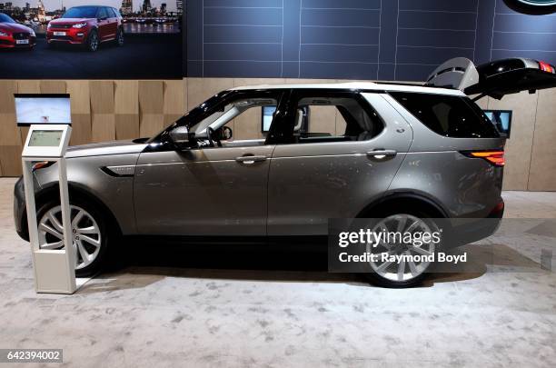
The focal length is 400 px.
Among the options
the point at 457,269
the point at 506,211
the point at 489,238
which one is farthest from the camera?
the point at 506,211

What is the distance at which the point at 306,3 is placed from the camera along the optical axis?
24.0 feet

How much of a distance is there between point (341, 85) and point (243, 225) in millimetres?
1371

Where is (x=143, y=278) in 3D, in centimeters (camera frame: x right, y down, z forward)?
(-111, 79, 329)

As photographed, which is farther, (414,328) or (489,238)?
(489,238)

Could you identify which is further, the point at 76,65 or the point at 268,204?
the point at 76,65

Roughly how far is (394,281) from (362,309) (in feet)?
1.54

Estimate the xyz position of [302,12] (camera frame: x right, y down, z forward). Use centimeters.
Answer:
(45, -318, 734)

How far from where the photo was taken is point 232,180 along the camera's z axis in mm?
3055

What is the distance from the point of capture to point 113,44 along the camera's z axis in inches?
318

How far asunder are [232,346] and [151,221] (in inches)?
49.8

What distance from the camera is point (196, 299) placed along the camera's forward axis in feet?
9.62

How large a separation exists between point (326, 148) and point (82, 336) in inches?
81.4

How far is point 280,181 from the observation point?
3031 millimetres

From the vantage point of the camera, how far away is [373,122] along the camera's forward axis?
3.10 m

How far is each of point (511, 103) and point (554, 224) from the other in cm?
310

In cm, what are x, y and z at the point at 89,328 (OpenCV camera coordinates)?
(-119, 91, 250)

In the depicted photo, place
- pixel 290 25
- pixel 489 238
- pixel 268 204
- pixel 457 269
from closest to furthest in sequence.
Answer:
pixel 268 204 < pixel 457 269 < pixel 489 238 < pixel 290 25

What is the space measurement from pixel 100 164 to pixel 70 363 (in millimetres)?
1527

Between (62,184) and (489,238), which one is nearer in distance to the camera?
(62,184)

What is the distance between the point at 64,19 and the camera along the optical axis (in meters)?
8.05

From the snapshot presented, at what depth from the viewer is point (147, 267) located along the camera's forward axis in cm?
353

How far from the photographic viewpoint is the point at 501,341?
245 cm
